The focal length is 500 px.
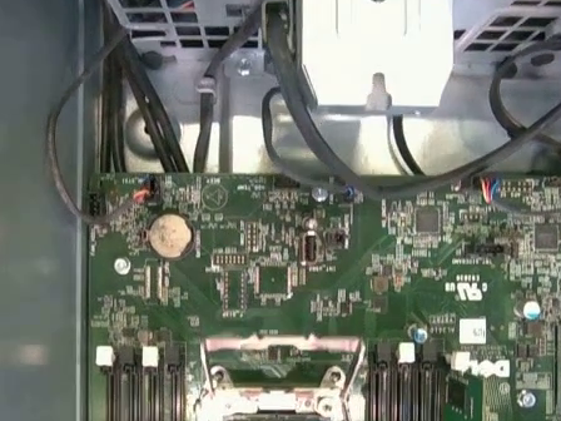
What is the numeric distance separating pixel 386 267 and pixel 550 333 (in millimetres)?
86

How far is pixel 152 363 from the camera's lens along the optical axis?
0.214 meters

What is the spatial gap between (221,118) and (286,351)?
12.1cm

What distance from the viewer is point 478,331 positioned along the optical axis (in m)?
0.239

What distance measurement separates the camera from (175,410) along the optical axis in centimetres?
22.6

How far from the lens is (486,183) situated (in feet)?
0.746

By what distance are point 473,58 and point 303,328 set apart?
16.1 cm

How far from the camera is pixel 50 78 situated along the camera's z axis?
0.656ft

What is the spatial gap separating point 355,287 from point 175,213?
0.092 meters

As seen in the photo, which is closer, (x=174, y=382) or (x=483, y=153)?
(x=174, y=382)

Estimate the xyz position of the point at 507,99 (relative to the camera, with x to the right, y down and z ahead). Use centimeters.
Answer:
(11.7, -5.7, 26.5)

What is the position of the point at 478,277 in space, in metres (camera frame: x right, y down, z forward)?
(0.096, 0.033, 0.242)

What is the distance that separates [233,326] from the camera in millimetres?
234

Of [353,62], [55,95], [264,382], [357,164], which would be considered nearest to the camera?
[353,62]

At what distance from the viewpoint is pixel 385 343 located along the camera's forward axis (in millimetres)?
221

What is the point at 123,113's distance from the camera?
0.255 metres

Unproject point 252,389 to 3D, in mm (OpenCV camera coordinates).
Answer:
(-13, 82, 221)

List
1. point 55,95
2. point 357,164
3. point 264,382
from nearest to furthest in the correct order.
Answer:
point 55,95
point 264,382
point 357,164

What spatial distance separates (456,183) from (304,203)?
0.074 metres

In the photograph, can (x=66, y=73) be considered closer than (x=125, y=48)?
Yes

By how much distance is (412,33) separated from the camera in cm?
16.4

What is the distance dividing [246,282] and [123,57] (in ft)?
0.409

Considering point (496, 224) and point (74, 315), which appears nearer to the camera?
point (74, 315)
